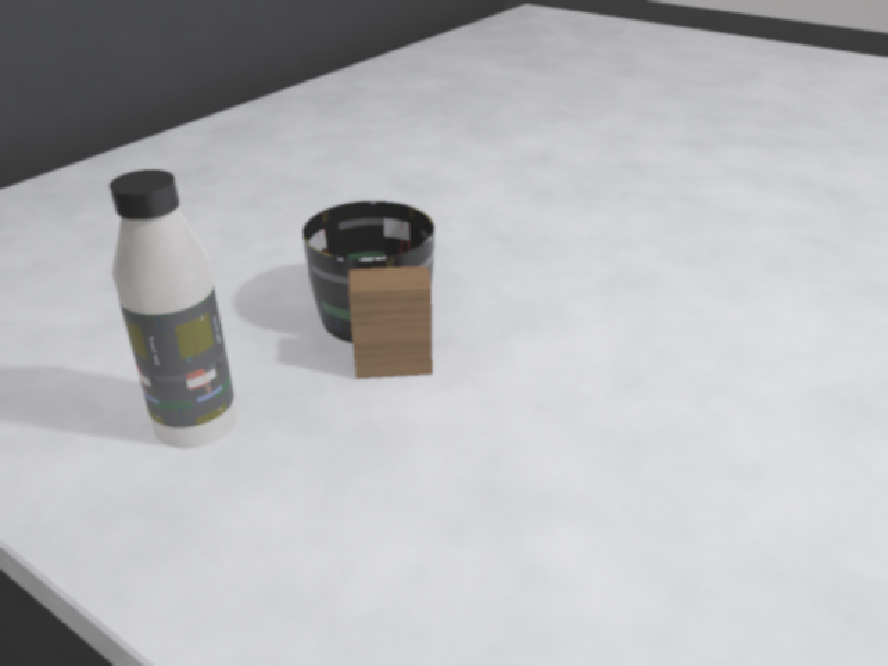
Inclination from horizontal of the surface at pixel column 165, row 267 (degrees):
70°
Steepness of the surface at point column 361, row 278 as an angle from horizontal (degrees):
0°
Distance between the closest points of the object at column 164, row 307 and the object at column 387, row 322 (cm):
7.3 cm
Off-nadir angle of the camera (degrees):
56°
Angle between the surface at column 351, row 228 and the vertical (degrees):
2°
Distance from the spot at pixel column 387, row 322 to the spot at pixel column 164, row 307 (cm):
13.2 cm
